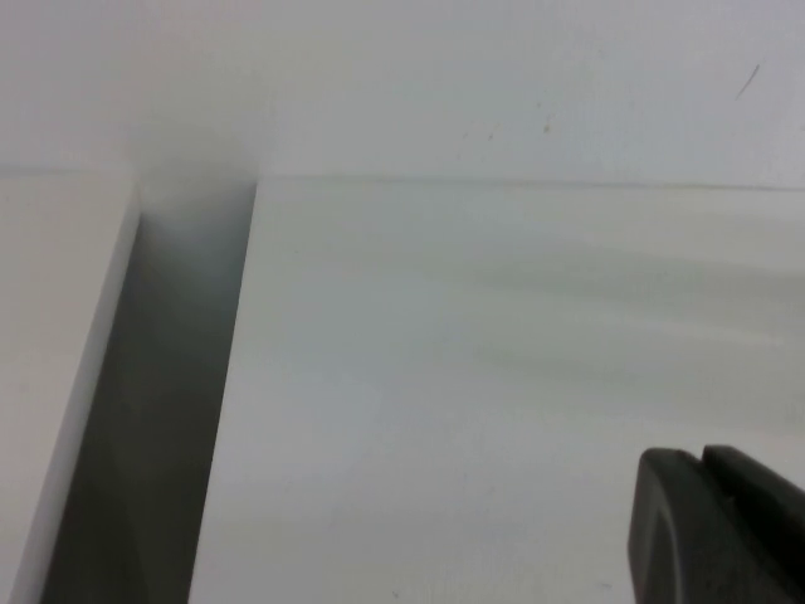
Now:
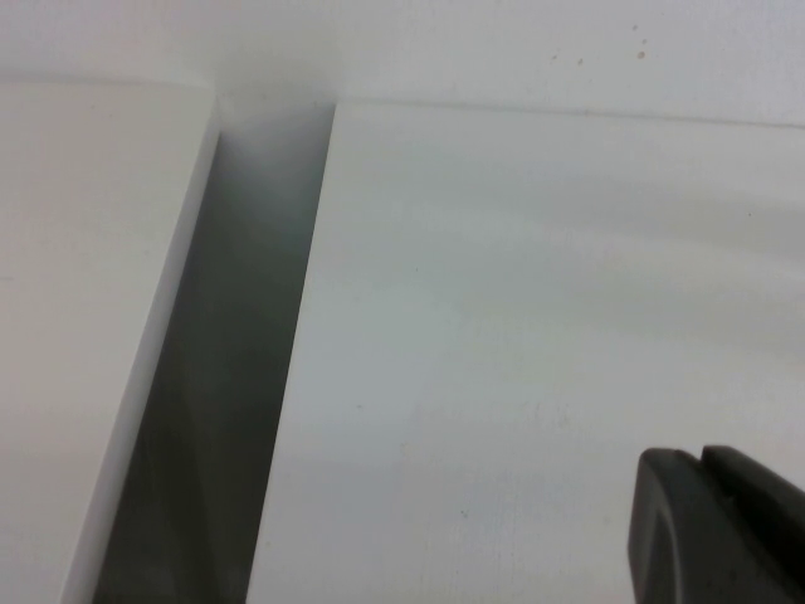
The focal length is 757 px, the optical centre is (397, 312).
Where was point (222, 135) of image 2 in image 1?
[143, 215]
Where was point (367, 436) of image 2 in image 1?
[295, 520]
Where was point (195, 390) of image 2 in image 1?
[123, 474]
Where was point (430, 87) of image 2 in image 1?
[349, 163]
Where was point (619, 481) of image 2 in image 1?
[547, 548]
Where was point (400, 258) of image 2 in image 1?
[325, 333]
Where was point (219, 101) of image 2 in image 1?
[139, 182]
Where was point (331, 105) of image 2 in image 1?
[252, 182]
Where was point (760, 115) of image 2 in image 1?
[661, 179]
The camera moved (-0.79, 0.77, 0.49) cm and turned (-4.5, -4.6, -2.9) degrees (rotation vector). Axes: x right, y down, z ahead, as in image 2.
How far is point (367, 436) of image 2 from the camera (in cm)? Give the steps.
Same point in image 1: (295, 520)
Lens distortion: small
Corrected for the turn = (295, 520) rotated by (4.5, 4.6, 2.9) degrees = (349, 452)
Parallax in x = 349 - 367 = -18 px
Pixels from centre = 349 - 397 = -48 px
Depth = (focal length * move right - pixels from centre * move ahead) / parallax = (757 * (-0.79) - (-48) * 0.49) / (-18) = (-598.03 - (-23.52)) / (-18) = -574.51 / (-18) = 31.9 cm
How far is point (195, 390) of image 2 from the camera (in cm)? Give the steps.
Same point in image 1: (123, 474)
Lens distortion: small
Corrected for the turn = (123, 474) rotated by (4.5, 4.6, 2.9) degrees = (187, 397)
Parallax in x = 187 - 195 = -8 px, too small to triangulate
Depth by eye ≈ 76.1 cm
